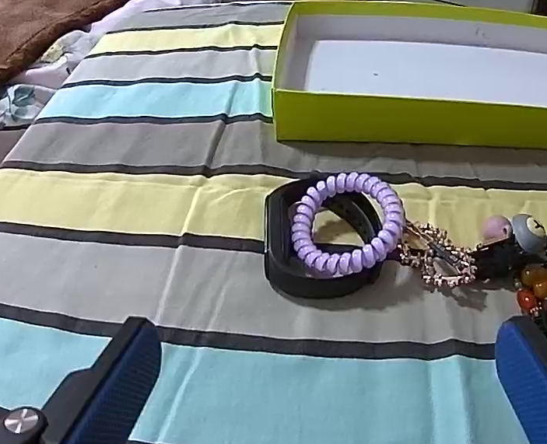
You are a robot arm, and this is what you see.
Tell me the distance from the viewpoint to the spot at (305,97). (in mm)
257 mm
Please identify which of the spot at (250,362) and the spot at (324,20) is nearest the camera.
The spot at (250,362)
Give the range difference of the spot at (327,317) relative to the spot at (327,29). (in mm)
-174 mm
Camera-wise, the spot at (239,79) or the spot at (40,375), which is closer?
The spot at (40,375)
